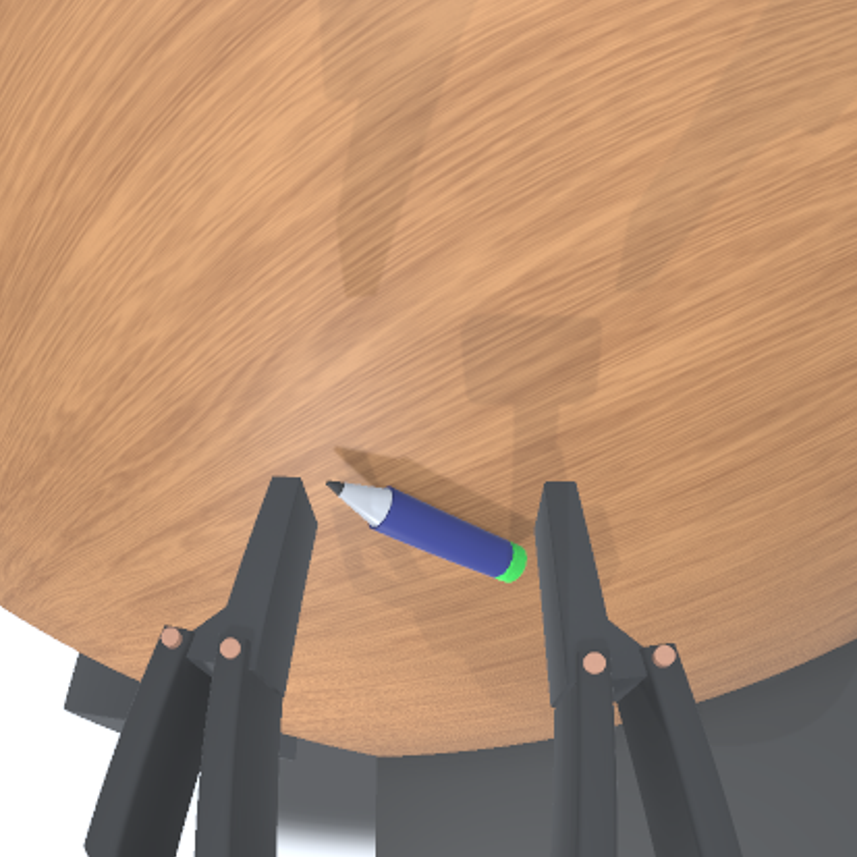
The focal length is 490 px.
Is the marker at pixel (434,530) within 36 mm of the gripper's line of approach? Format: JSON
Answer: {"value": false}
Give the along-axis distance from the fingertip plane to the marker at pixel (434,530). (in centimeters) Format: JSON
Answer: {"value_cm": 3.2}
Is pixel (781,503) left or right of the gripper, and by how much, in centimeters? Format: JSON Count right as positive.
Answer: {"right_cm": 18.1}
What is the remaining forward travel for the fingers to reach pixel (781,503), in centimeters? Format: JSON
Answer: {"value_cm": 5.2}
